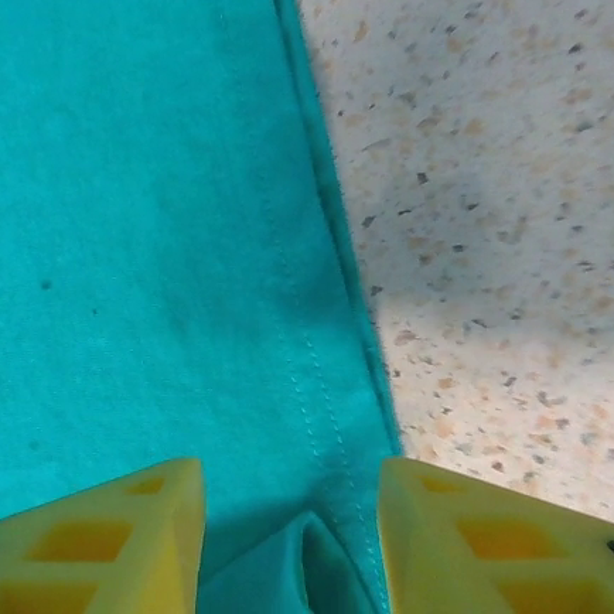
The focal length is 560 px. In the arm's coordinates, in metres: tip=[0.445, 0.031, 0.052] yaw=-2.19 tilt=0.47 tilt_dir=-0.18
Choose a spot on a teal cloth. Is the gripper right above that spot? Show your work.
Teal cloth: at (92, 280)
Going straight down, the gripper lands at: (321, 425)
Offset right in the image: about -0.057 m
Offset up in the image: about 0.033 m
Image right, in the arm's axes = (cos(yaw), sin(yaw)) = (cos(-2.19), sin(-2.19)) = (-0.580, -0.814)
Image up, in the arm's axes = (-sin(yaw), cos(yaw)) = (0.814, -0.580)
Move = offset right * image right + offset up * image up = -0.057 * (-0.580, -0.814) + 0.033 * (0.814, -0.580) = (0.060, 0.027) m
Goal = tip + move = (0.445, 0.031) + (0.060, 0.027) = (0.505, 0.058) m
Length of the move = sqrt(0.060^2 + 0.027^2) = 0.066 m
Lined up (within 0.02 m)? 0.066 >= 0.02, so no
